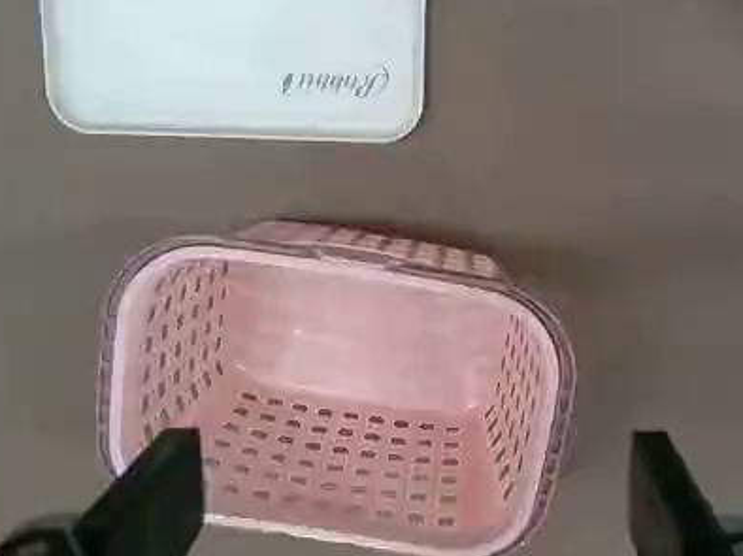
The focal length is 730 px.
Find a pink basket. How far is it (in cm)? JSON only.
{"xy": [346, 392], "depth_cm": 64.0}
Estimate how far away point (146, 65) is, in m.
0.597
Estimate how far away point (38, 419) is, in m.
0.659
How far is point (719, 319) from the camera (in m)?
0.631
